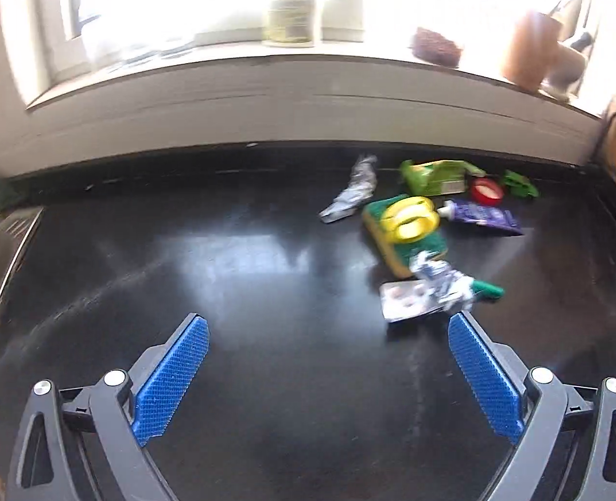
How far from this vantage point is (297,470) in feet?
0.654

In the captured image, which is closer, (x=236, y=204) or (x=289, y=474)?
(x=289, y=474)

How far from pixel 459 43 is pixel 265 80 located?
0.279m

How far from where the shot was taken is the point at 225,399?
23.6 cm

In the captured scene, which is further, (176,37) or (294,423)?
(176,37)

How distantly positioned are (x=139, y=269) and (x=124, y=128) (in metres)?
0.225

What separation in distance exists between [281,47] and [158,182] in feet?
0.883

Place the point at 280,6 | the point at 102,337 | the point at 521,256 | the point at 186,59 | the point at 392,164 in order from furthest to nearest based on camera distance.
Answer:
the point at 392,164, the point at 521,256, the point at 186,59, the point at 280,6, the point at 102,337

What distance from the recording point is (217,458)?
202mm

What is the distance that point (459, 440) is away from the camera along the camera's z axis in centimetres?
20.8

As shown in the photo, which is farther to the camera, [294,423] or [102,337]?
[102,337]

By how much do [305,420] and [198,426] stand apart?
0.094 meters

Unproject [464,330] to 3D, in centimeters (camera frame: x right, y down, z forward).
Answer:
(5.7, 3.0, 9.6)

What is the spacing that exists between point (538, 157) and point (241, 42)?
576mm

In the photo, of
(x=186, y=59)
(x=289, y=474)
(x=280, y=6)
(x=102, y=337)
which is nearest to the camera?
(x=289, y=474)

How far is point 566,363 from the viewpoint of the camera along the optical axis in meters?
0.239

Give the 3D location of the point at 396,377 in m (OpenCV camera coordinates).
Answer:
(0.081, 0.119, 0.252)

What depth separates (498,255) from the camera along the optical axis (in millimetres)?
341

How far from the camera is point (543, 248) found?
0.350 metres

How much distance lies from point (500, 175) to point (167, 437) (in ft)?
2.018

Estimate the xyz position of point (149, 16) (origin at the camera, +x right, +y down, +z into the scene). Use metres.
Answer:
(-0.244, -0.338, 0.293)

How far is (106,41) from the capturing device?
0.933 ft

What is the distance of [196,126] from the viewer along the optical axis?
38.1 cm
